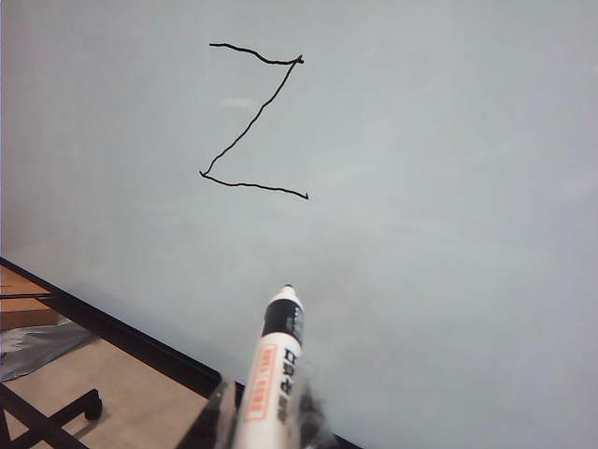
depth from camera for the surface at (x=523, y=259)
296 mm
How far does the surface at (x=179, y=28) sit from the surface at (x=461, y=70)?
272 mm
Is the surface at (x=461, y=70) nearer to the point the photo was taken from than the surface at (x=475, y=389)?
Yes
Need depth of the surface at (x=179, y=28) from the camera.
413 mm
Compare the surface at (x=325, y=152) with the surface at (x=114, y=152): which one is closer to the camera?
The surface at (x=325, y=152)
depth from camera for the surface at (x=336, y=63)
335 mm
